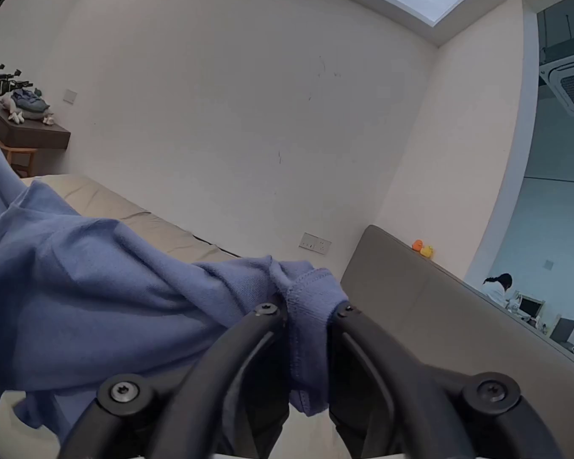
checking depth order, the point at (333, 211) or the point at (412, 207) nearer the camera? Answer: the point at (412, 207)
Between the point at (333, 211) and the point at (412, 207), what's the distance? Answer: roughly 489 millimetres
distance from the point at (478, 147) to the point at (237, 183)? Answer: roughly 1237 millimetres
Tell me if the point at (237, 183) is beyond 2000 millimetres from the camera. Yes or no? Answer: no
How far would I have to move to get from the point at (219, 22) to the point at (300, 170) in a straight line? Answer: roughly 1140 millimetres
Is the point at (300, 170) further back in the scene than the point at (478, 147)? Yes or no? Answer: yes
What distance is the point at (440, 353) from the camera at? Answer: roughly 526 millimetres
